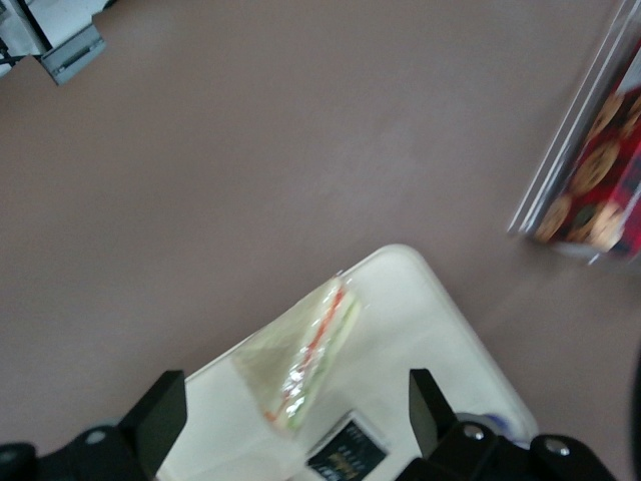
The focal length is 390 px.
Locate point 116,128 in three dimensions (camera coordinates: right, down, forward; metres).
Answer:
(-0.240, -0.129, 0.441)

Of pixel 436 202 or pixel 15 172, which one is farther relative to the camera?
pixel 15 172

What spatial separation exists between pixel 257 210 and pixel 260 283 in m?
0.080

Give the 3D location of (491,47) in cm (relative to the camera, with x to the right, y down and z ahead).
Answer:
(17.6, -20.5, 40.6)

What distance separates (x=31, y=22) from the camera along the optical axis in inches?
17.27

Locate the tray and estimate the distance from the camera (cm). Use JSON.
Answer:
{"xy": [401, 330], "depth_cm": 41.4}

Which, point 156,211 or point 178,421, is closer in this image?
point 178,421

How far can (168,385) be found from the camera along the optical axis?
12.4 centimetres

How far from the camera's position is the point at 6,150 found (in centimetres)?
45.2

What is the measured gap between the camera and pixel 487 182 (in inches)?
16.06

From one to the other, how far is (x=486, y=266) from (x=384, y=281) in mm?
109

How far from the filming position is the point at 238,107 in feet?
1.407

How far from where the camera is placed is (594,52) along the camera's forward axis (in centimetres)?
39.7

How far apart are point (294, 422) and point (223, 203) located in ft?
0.780

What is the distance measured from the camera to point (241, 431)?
1.410 ft

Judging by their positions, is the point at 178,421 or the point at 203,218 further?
the point at 203,218

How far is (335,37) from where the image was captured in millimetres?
419

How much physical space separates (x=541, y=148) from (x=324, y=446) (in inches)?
15.21
